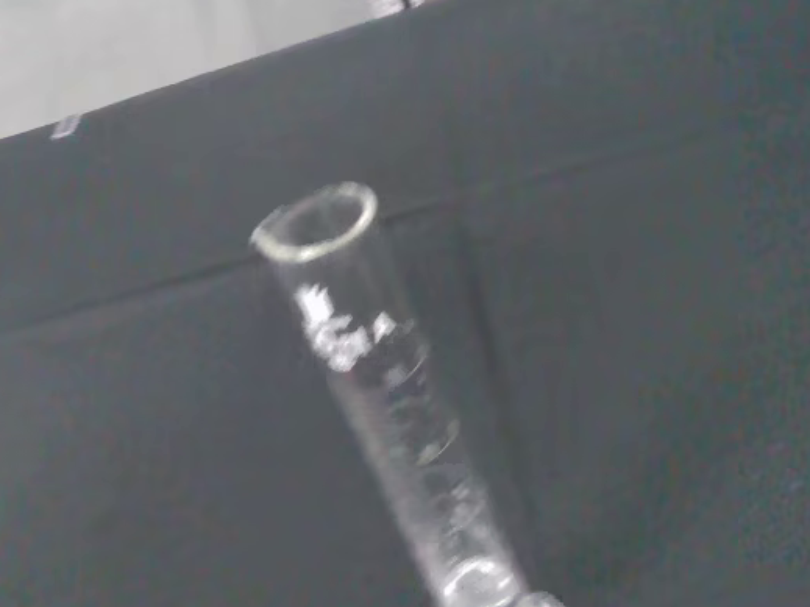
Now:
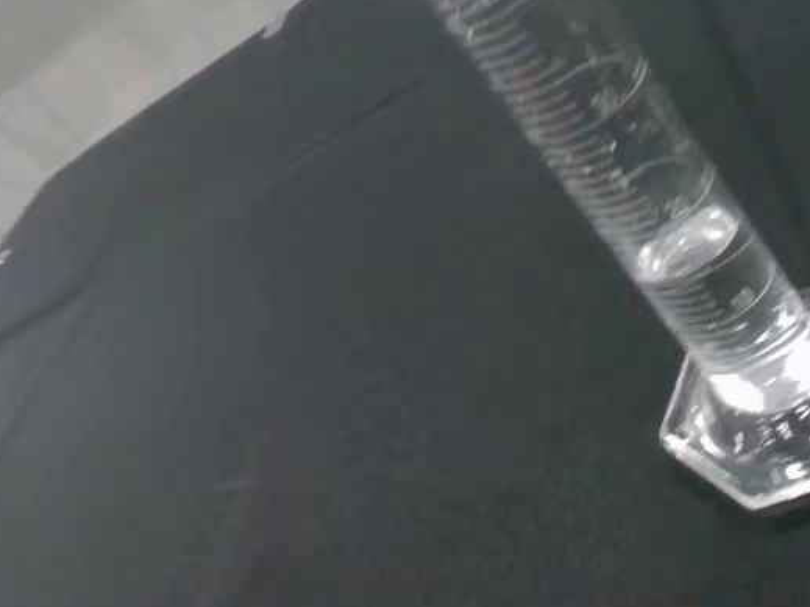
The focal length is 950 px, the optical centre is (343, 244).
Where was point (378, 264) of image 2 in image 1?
[181, 455]
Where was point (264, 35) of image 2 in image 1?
[53, 134]
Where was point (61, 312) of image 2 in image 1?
out of view
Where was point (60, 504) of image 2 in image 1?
out of view
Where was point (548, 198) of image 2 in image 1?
[341, 437]
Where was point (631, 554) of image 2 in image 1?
out of view
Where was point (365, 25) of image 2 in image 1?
[171, 172]
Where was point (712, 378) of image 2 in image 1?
out of view
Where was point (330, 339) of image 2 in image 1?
[130, 525]
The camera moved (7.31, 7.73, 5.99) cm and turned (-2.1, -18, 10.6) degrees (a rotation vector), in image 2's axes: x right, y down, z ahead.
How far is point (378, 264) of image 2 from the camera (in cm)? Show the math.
Match in image 1: (181, 455)
Lens distortion: small
Corrected for the turn = (181, 455) rotated by (2.1, 18, -10.6) degrees = (519, 417)
Disparity in y = 417 − 264 = 153 px
Pixels from centre = 417 − 244 = 173 px
Depth = (focal length × move down − pixels from centre × move ahead) / disparity = (950 × 7.73 − 173 × 5.99) / 153 = (7343.5 − 1036.27) / 153 = 6307.23 / 153 = 41.2 cm
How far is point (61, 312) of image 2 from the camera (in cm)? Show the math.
Match in image 1: out of view, so can't triangulate
Depth by eye ≈ 65.7 cm
